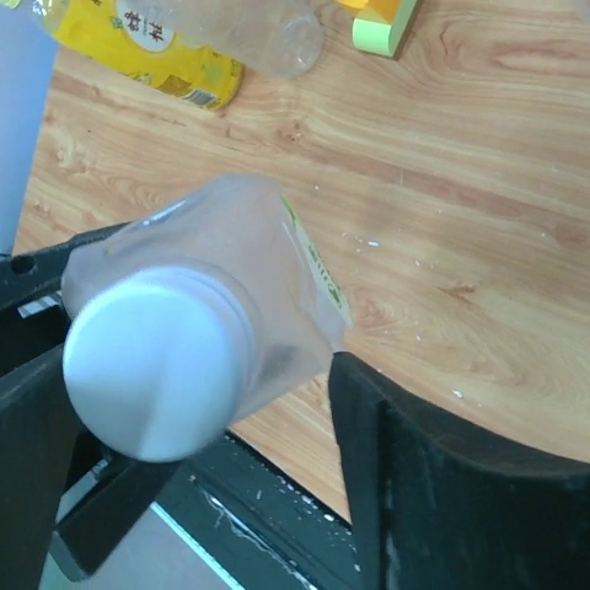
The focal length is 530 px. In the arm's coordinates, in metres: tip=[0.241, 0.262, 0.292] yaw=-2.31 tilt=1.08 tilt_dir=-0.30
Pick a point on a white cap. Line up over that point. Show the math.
White cap: at (159, 363)
Spot straight below the gripper: (472, 331)
Offset right in the picture ≈ 0.022 m (measured in the arm's xy plane; from this camera angle, the point appears left of the landing spot)
Offset up in the picture ≈ 0.001 m
Picture right, in the arm's axes = (cos(yaw), sin(yaw)) = (cos(-2.31), sin(-2.31)) = (-0.674, -0.739)
Picture up, in the arm's axes = (-sin(yaw), cos(yaw)) = (0.739, -0.674)
Move = offset right × picture right + offset up × picture up = 0.022 × (-0.674, -0.739) + 0.001 × (0.739, -0.674) = (-0.014, -0.017) m
Target = tip + move = (0.241, 0.262) + (-0.014, -0.017) = (0.227, 0.245) m
Distance to move = √((-0.014)² + (-0.017)²) = 0.022 m
Already lined up (within 0.02 m)? 0.022 ≥ 0.02, so no
